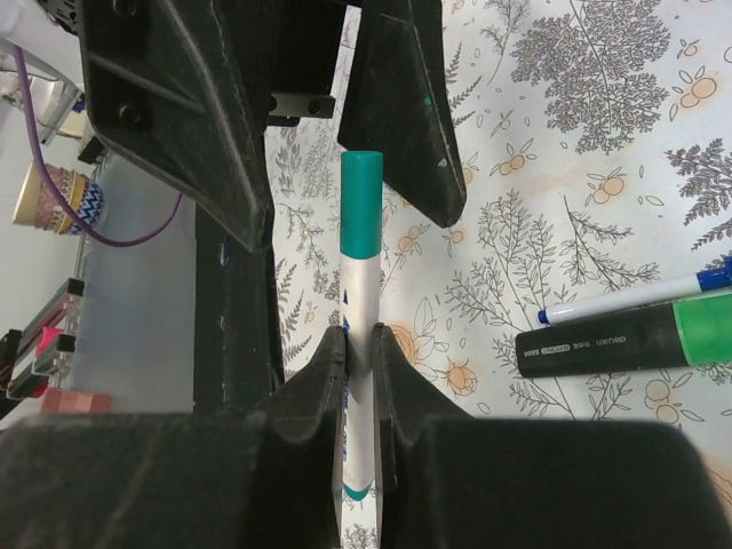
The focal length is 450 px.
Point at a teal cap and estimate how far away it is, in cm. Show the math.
Pixel: (361, 166)
Endpoints: (360, 259), (362, 151)
Span in the image = sqrt((362 - 360)^2 + (259 - 151)^2) = 108 px
Real span: about 3.1 cm
Distance = focal length * real span / span in the image = 450 * 3.1 / 108 = 12.9 cm
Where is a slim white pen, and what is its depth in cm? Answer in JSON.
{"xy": [590, 305], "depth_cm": 21.9}
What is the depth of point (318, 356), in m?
0.114
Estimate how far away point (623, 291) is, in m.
0.212
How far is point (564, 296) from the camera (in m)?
0.236
